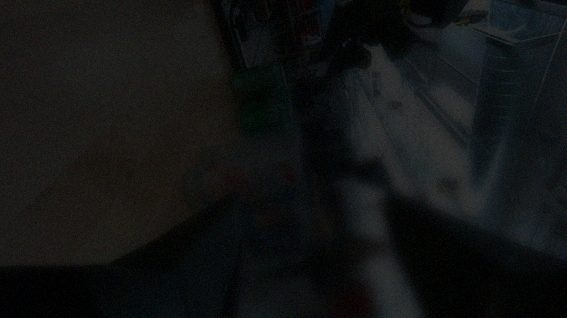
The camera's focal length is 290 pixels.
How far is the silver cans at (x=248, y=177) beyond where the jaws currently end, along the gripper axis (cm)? 22.3 centimetres
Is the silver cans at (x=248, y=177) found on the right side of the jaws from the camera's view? Nope
